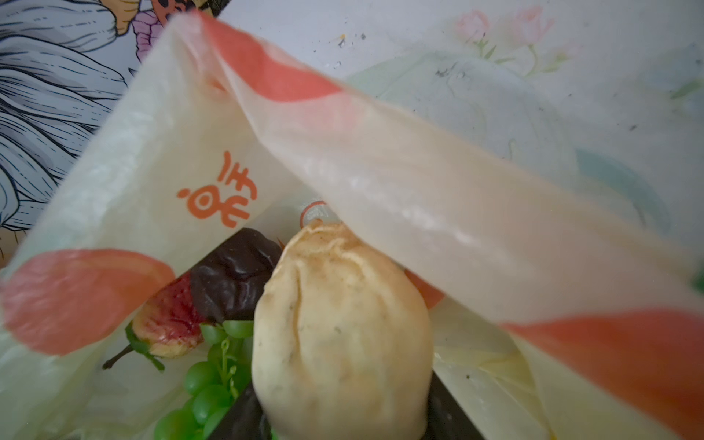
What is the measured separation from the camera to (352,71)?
8.42 inches

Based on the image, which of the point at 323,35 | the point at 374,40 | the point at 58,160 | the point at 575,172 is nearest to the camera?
the point at 575,172

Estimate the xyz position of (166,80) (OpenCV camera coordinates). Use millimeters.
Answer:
(-45, -36, 62)

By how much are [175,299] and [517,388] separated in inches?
7.62

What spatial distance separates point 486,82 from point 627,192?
0.103 meters

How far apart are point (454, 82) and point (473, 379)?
0.186 m

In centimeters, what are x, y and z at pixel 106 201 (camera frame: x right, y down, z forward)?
(-6.5, -0.8, 6.7)

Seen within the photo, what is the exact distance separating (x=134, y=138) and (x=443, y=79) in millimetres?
196

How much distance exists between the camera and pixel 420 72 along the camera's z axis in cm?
19.3

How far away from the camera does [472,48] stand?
0.184 m

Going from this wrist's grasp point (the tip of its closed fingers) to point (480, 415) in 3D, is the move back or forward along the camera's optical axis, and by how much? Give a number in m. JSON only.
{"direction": "forward", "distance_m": 0.036}

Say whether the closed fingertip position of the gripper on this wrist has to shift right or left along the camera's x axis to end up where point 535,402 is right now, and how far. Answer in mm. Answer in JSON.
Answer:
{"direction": "right", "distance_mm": 98}

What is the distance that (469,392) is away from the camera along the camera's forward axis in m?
0.135

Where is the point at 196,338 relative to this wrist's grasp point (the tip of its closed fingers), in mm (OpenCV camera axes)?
(-83, 5, 46)

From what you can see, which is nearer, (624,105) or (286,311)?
(286,311)

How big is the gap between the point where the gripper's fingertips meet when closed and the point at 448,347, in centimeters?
7.9

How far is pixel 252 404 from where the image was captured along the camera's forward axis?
0.236 ft

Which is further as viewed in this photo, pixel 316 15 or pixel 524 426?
pixel 316 15

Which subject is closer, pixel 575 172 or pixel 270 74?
pixel 270 74

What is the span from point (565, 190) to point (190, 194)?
189 mm

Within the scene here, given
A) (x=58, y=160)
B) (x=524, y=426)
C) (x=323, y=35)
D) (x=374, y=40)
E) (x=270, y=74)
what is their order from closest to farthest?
(x=270, y=74)
(x=524, y=426)
(x=374, y=40)
(x=323, y=35)
(x=58, y=160)

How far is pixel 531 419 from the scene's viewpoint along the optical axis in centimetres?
12.4

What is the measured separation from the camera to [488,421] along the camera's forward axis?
0.423 feet

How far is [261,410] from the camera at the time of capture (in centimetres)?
7.2

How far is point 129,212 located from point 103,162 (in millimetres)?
13

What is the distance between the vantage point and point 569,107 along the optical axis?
0.505 ft

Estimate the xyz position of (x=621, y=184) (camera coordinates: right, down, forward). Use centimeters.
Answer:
(15.4, -2.5, 13.7)
